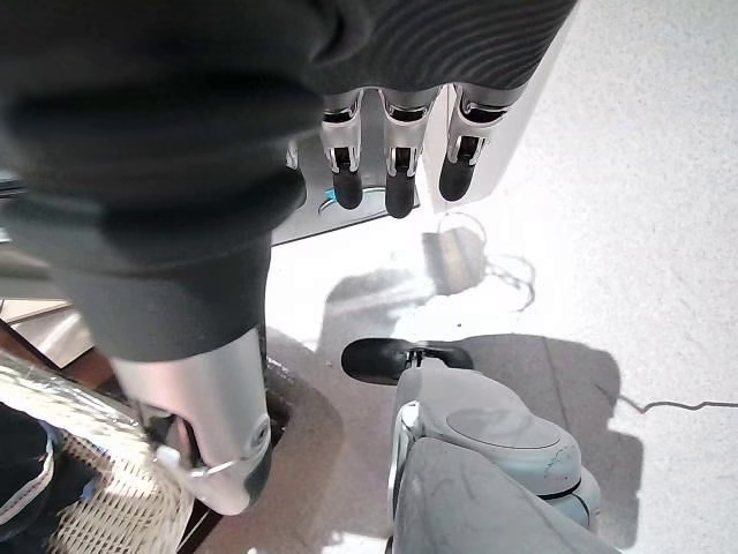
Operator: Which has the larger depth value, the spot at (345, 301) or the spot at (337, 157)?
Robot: The spot at (345, 301), I'd say.
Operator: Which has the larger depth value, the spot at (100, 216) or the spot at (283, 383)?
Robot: The spot at (283, 383), I'd say.
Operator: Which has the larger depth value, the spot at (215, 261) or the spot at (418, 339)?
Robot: The spot at (418, 339), I'd say.
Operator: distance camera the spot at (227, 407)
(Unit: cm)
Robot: Maybe 8.2 cm.
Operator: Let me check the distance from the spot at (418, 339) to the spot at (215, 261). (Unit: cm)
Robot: Around 53.9 cm.
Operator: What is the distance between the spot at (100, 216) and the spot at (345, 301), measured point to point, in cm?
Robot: Around 55.0 cm, point to point.
